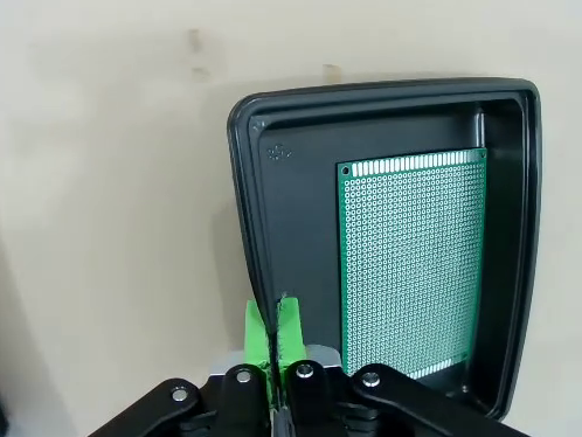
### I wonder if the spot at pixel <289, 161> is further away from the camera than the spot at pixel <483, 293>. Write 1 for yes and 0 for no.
0

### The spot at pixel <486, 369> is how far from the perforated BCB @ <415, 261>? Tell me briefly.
About 8cm.

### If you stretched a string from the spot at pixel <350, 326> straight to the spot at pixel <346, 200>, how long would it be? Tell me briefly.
About 6cm apart.

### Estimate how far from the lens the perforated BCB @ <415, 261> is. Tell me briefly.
Somewhere near 18cm.

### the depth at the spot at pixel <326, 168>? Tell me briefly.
Estimated at 16cm.

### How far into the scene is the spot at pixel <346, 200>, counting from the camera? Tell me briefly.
Its depth is about 16cm.

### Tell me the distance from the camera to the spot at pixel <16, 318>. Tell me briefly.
The depth is 17cm.

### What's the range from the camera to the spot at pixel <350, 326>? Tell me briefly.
The spot at pixel <350, 326> sits about 18cm away.

